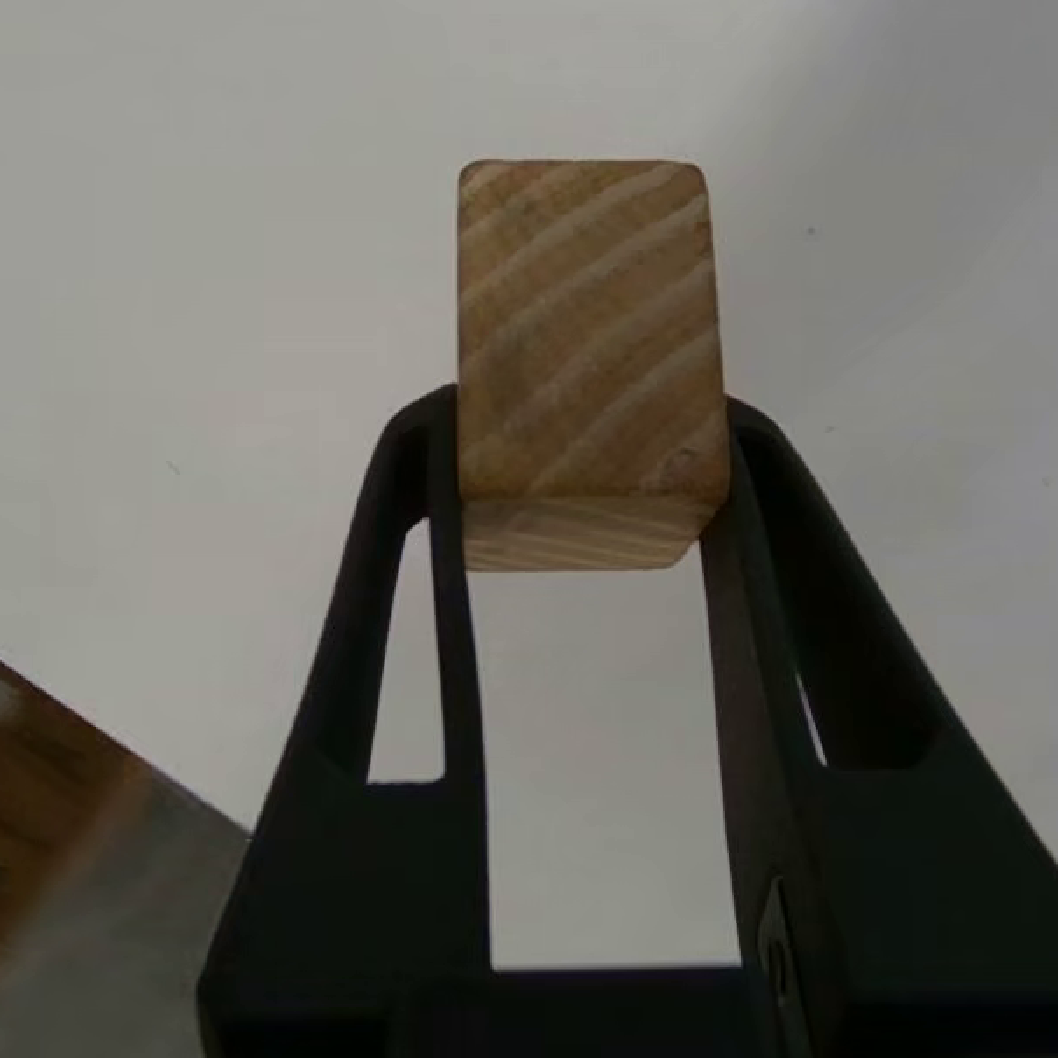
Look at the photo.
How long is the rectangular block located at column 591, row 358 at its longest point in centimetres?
I make the rectangular block located at column 591, row 358 about 4.5 cm.
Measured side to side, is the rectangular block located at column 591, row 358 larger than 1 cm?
yes
